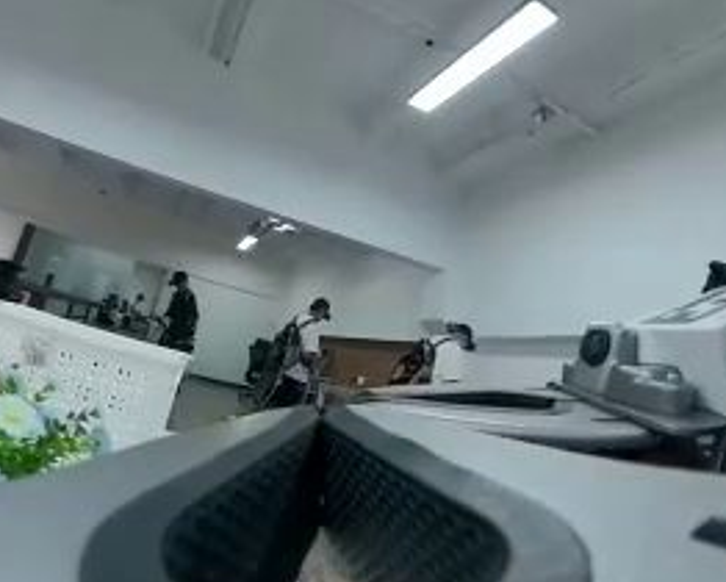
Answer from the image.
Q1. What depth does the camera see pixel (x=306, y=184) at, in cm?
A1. 364.4 cm.

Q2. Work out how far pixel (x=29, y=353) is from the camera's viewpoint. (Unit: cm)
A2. About 44.2 cm from the camera.

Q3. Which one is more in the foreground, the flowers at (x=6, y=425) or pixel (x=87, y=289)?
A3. The closer one is the flowers at (x=6, y=425).

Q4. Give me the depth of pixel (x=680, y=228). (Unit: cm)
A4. 242.1 cm from the camera.

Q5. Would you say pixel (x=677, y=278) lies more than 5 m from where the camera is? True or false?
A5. false

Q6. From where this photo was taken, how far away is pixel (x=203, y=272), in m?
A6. 4.950 m or so.

